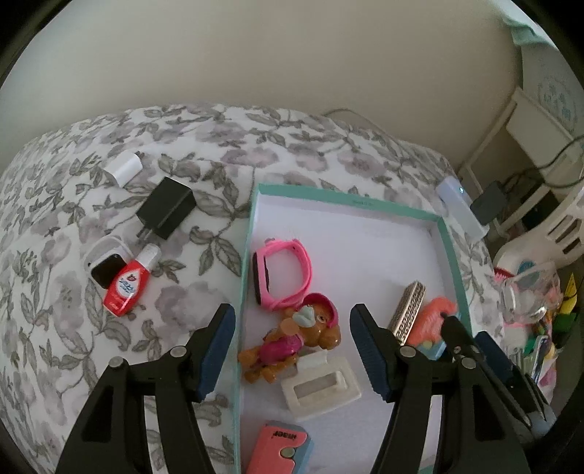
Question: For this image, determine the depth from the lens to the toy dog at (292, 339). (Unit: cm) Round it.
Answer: Roughly 14 cm from the viewpoint.

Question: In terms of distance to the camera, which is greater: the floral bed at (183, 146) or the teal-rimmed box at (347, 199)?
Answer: Looks like the floral bed.

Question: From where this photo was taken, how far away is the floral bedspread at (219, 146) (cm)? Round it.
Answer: Approximately 27 cm.

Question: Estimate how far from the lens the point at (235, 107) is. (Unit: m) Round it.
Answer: It's roughly 0.32 m from the lens.

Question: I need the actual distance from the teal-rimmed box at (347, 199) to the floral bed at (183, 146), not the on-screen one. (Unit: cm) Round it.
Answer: I'd say 23 cm.

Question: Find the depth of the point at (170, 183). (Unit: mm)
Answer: It's roughly 193 mm from the lens.

